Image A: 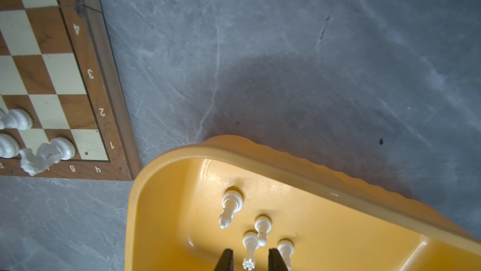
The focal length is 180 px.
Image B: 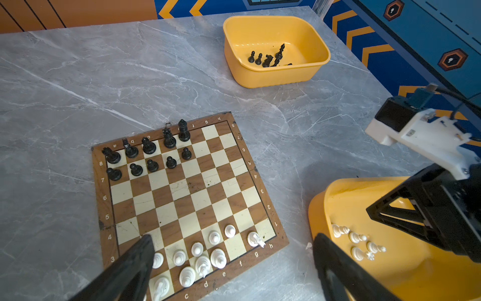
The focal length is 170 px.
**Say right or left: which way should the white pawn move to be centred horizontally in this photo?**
left

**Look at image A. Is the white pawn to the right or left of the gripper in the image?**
left

